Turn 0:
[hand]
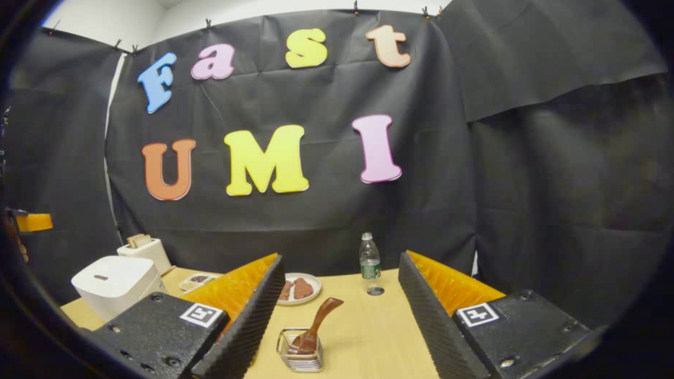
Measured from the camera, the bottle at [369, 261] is 647 mm away.
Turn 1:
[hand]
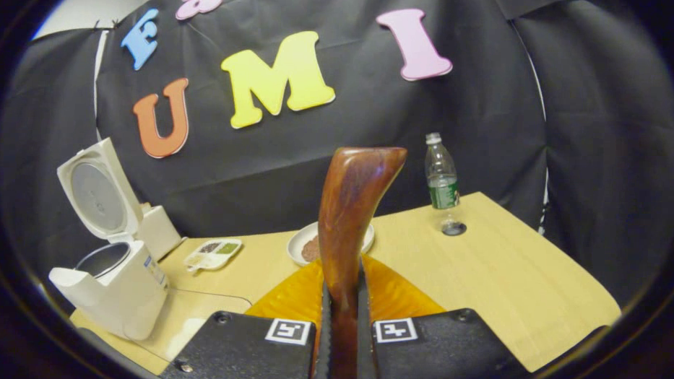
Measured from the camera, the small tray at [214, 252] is 560 mm away.
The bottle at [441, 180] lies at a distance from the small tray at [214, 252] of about 597 mm.
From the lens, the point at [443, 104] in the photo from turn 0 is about 863 mm away.
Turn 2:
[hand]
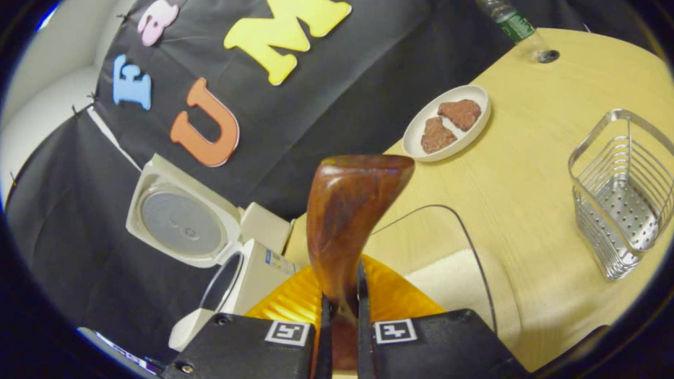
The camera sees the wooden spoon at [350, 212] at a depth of 75 mm.
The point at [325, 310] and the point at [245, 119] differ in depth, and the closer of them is the point at [325, 310].
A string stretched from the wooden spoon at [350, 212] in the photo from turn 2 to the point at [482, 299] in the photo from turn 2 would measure 186 mm.
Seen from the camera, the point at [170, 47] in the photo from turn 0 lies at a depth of 750 mm.
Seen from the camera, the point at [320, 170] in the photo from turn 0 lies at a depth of 898 mm.
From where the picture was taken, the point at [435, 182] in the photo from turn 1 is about 418 mm away.
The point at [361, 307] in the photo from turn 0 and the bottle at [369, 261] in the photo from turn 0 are 161 mm apart.
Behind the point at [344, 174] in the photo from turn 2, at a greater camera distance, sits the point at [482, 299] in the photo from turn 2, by 86 mm.
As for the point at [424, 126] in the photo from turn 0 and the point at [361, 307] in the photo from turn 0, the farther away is the point at [424, 126] in the photo from turn 0.
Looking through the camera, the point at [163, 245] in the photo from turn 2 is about 442 mm away.
